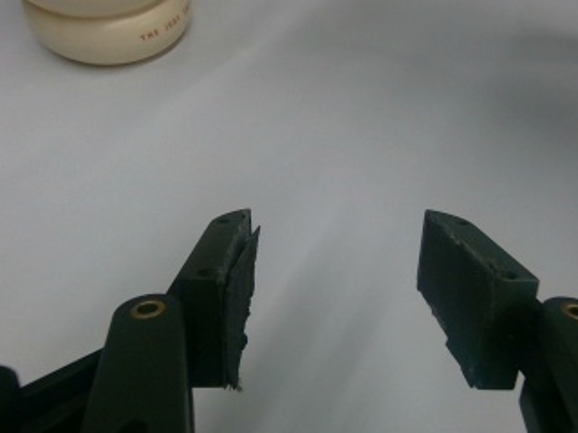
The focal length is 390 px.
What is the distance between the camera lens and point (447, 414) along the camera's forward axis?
0.527 feet

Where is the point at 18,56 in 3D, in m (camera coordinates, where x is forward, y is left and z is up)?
(0.258, 0.174, 0.103)

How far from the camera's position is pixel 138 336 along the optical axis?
6.4cm

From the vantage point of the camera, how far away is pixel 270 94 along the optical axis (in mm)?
253

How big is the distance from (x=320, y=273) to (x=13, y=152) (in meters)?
0.180

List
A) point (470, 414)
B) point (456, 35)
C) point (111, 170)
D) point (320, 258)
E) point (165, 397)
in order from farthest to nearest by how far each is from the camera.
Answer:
point (456, 35)
point (111, 170)
point (320, 258)
point (470, 414)
point (165, 397)

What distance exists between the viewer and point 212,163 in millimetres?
222

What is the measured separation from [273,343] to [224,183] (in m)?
0.090

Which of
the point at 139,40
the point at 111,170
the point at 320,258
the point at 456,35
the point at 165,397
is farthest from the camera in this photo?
the point at 456,35

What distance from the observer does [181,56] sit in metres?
0.268

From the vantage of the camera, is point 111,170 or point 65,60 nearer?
point 111,170

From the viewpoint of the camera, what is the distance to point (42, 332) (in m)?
0.170

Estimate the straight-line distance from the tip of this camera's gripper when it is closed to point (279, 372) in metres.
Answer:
0.082

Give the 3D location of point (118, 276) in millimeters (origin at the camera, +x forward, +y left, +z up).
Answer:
(185, 79, -28)

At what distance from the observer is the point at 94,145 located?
22.5cm

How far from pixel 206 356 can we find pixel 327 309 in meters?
0.113

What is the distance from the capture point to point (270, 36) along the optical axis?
28.5 centimetres

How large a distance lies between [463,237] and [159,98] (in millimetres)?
216

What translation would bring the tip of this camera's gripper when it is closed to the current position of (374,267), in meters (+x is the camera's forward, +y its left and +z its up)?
(0.081, -0.029, -0.018)

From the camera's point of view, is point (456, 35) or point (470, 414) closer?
point (470, 414)

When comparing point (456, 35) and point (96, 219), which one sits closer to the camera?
point (96, 219)

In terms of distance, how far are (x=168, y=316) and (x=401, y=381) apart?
0.432ft

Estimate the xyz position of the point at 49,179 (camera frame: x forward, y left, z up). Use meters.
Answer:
(0.211, 0.126, 0.020)

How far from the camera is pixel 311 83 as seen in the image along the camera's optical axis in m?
0.261

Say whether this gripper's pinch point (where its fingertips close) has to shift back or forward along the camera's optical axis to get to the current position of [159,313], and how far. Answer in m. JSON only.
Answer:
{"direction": "back", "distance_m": 0.044}

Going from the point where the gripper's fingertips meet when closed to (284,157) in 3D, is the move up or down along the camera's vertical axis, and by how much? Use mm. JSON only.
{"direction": "up", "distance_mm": 41}

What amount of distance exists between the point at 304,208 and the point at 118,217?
0.095 metres
